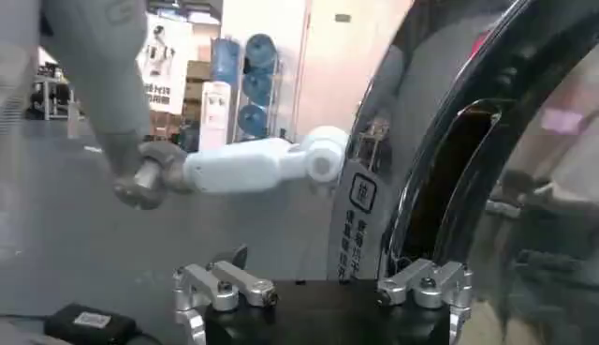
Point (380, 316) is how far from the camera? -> approx. 12.2 cm
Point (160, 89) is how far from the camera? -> approx. 185.6 cm
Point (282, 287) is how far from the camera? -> approx. 14.0 cm
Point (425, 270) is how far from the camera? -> approx. 14.1 cm
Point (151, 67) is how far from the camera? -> approx. 182.3 cm
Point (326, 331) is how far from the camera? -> approx. 11.3 cm
